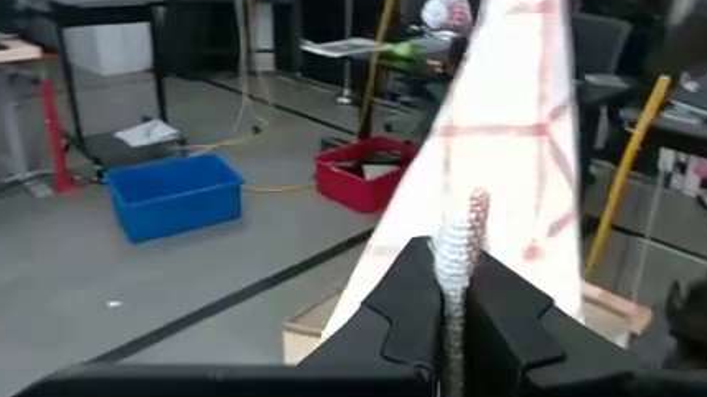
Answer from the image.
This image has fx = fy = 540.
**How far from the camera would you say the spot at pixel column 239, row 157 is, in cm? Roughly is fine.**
344 cm

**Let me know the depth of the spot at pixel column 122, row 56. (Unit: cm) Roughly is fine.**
471 cm

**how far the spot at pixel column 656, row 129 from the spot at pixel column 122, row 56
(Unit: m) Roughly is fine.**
4.67 m

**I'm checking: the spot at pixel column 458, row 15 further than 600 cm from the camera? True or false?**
false

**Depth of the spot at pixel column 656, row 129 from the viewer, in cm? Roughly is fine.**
101 cm

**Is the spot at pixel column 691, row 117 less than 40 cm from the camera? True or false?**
false

